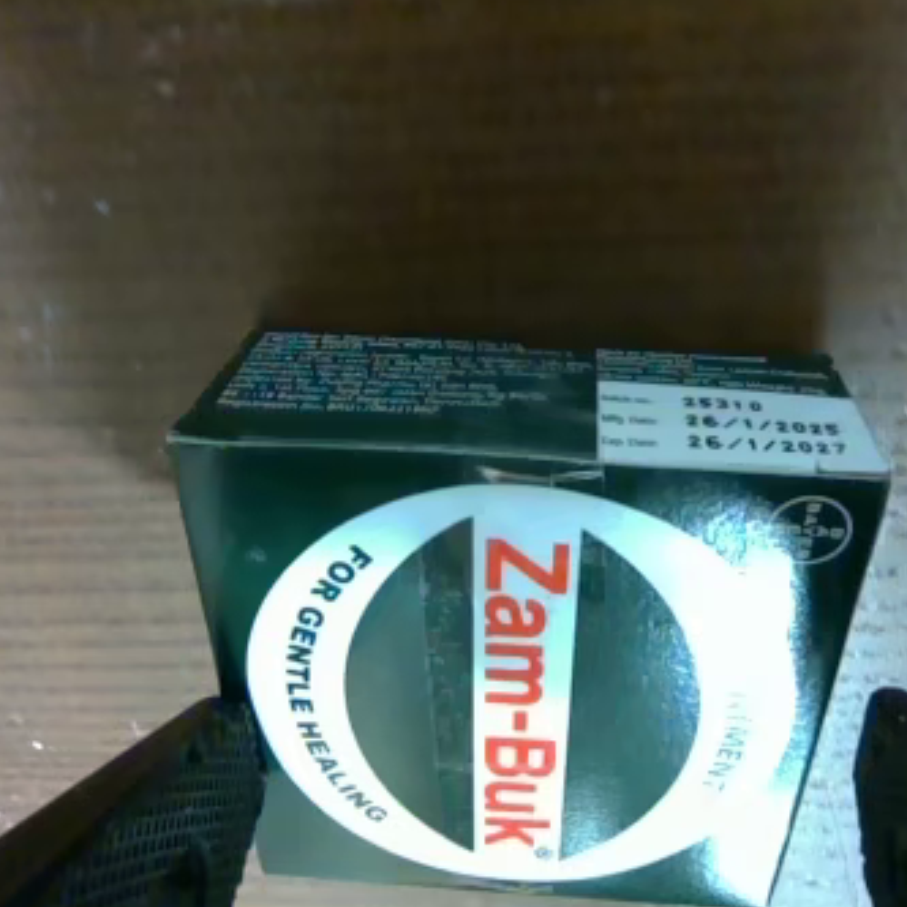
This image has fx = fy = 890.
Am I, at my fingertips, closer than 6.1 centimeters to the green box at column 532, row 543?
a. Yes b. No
a
